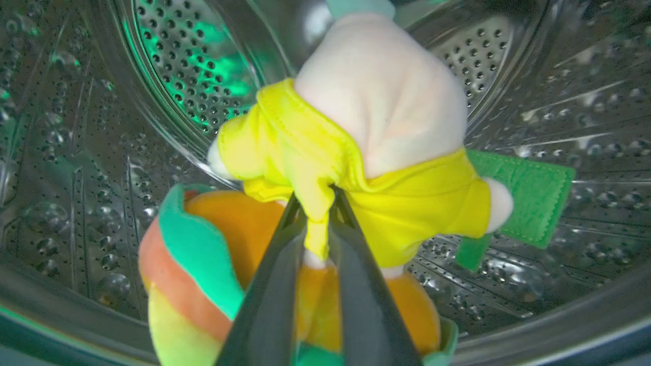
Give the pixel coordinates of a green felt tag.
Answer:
(523, 199)

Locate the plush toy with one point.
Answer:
(386,96)

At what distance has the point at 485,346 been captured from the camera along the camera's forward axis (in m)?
0.145

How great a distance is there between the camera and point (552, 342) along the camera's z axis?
0.404ft

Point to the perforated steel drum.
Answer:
(76,152)

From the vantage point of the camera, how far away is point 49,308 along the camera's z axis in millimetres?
104

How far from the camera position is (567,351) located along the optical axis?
0.114 metres

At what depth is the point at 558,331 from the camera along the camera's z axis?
128 mm
